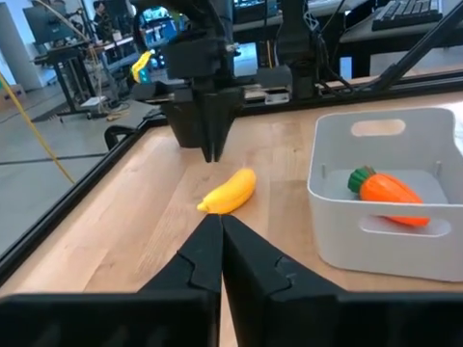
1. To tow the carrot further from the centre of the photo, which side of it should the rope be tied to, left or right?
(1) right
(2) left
1
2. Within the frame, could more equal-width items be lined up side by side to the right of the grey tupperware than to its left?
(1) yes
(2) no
2
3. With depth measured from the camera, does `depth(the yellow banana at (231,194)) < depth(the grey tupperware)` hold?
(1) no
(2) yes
1
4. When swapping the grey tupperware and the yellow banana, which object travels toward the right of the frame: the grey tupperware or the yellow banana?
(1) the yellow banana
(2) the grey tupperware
1
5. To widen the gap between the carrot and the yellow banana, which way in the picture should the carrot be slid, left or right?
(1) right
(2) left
1
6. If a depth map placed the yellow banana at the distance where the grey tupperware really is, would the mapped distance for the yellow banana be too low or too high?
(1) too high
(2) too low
2
